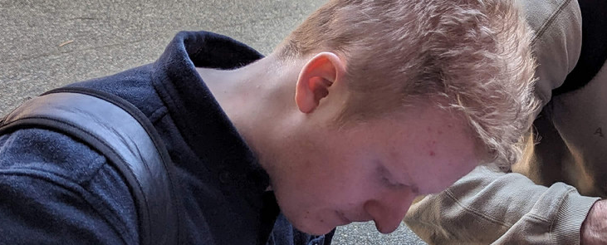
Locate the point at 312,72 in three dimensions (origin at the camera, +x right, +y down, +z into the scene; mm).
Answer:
(11, -55, 1123)

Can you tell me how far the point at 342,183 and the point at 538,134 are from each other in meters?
0.96

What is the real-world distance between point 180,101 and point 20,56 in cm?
464

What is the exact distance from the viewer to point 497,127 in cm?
113

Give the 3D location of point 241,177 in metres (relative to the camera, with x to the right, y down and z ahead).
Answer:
(-0.07, 0.06, 1.17)

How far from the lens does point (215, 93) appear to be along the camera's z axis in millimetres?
1230

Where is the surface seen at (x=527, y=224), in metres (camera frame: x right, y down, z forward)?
(0.38, 0.17, 1.69)

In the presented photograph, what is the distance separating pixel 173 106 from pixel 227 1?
5.65m

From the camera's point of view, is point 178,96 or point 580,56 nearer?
point 178,96

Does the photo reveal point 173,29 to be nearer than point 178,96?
No

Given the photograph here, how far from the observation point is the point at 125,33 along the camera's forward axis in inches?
235

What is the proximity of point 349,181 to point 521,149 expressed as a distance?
0.27 meters

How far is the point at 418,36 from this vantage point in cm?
110

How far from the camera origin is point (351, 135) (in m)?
1.13

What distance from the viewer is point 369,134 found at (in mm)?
1122

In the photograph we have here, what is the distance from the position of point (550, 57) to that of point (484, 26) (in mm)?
718

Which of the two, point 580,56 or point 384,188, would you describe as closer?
point 384,188

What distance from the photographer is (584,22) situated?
1.81 metres

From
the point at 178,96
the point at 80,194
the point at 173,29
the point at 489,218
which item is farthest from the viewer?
the point at 173,29

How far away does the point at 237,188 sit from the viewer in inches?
46.2

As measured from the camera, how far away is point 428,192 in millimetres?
1186

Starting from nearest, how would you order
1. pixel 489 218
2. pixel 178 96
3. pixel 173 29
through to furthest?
pixel 178 96
pixel 489 218
pixel 173 29

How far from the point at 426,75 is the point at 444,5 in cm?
8
